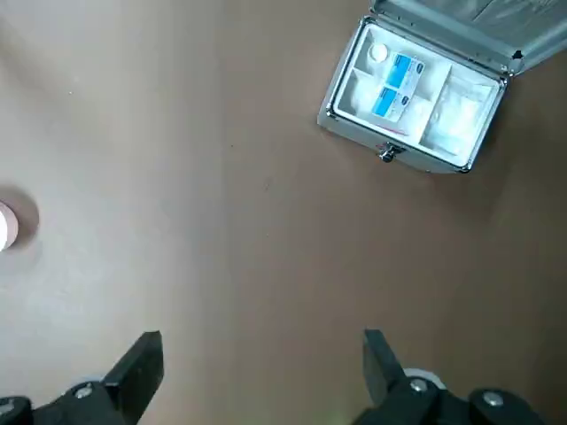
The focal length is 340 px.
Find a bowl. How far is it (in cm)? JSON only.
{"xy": [7, 227], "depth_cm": 59.4}
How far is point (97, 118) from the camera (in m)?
0.62
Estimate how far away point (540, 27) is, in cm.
45.9
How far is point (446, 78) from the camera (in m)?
0.54
